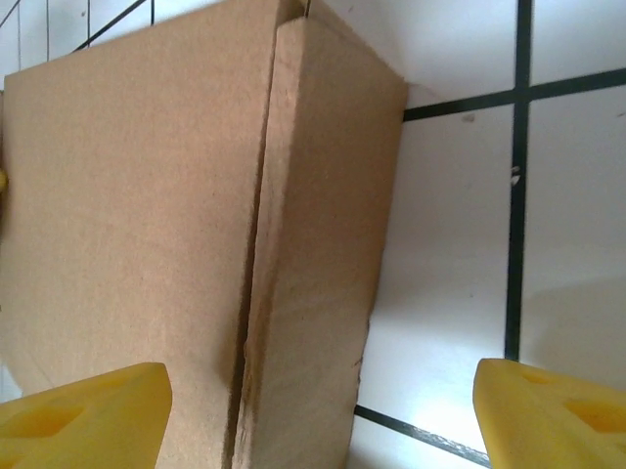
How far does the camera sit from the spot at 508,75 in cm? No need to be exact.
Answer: The camera is 10 cm from the spot at 508,75.
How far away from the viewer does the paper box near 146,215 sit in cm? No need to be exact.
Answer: Around 13 cm.
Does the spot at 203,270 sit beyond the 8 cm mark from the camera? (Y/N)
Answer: Y
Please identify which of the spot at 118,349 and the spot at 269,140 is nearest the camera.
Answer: The spot at 269,140, it seems.
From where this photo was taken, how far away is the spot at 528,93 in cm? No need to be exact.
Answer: Its depth is about 10 cm.
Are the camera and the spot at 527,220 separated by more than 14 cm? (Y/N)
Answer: N
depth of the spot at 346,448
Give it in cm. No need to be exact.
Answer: About 14 cm from the camera.
